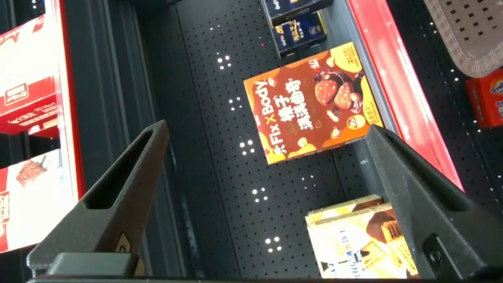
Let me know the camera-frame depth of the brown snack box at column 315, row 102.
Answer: Roughly 0.372 meters
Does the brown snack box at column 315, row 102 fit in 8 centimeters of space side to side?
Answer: No
